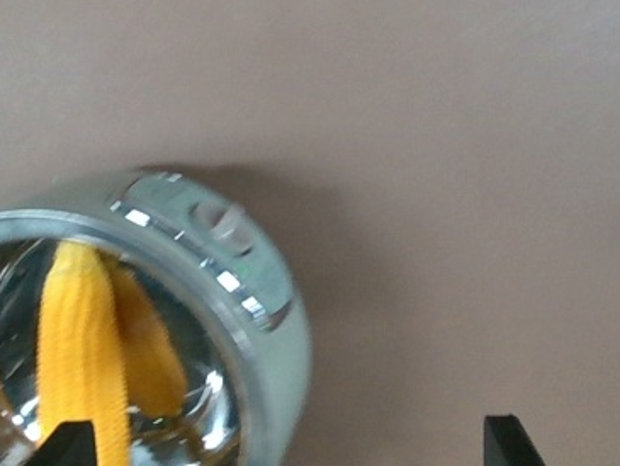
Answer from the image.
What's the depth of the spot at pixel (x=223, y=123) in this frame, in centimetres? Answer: 44.9
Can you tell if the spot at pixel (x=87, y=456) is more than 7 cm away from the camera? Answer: yes
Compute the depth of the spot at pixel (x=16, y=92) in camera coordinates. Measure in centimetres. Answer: 46.3
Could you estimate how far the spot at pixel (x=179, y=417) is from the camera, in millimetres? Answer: 425
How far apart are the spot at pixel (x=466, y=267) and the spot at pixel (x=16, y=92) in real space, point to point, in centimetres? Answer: 33.6
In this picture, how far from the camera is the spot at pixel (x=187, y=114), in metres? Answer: 0.451
